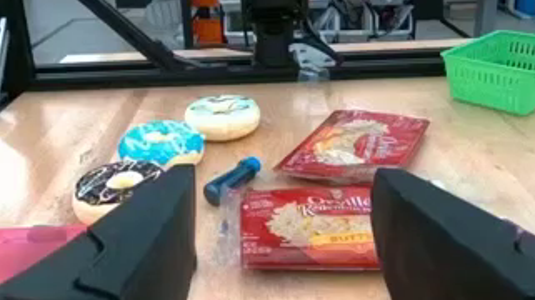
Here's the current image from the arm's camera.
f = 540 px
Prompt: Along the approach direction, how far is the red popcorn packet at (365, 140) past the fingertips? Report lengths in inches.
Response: 14.9 in

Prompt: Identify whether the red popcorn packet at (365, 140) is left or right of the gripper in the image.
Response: right

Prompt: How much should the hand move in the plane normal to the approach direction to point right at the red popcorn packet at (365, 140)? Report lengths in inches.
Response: right: 4.8 in, then down: 6.8 in

